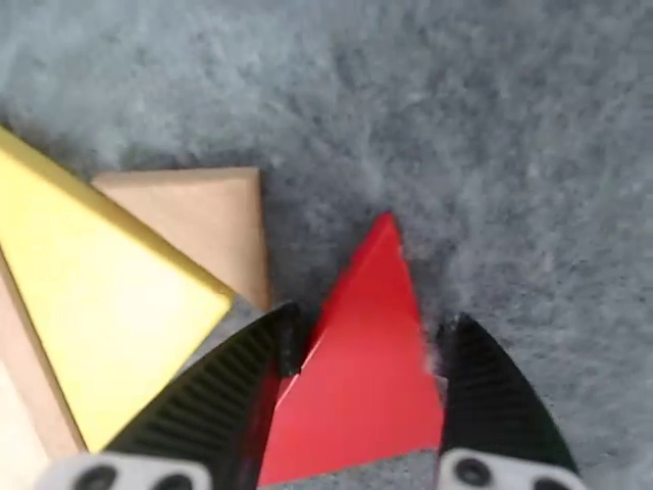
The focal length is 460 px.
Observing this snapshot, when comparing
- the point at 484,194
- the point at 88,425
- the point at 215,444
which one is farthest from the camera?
the point at 88,425

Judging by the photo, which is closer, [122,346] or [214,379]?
[214,379]

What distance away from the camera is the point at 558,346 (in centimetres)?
12.0

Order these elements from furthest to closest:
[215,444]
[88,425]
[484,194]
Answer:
[88,425] > [484,194] > [215,444]

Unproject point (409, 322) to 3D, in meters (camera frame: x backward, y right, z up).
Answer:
(-0.114, 0.018, -0.019)

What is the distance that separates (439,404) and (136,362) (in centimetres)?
8.1

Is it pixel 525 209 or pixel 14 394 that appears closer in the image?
pixel 525 209

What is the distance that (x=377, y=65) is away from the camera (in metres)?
0.094

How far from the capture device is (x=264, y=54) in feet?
0.308

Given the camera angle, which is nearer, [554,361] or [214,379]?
[214,379]

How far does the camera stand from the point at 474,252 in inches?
4.32

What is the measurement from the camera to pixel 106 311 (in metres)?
0.113

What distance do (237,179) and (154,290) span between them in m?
0.034

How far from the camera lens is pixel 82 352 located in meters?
0.118

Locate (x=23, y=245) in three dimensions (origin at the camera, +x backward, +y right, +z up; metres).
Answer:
(-0.106, -0.072, 0.000)

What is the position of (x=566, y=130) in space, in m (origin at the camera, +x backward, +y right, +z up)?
(-0.098, 0.049, 0.024)

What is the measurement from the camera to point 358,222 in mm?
108

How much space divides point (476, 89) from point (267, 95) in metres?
0.043

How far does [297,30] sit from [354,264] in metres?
0.052

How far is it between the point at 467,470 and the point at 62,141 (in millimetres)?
105

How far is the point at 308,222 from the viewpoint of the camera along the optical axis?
0.108 meters

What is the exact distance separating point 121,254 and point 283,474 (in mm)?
77

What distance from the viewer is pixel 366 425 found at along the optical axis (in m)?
0.127
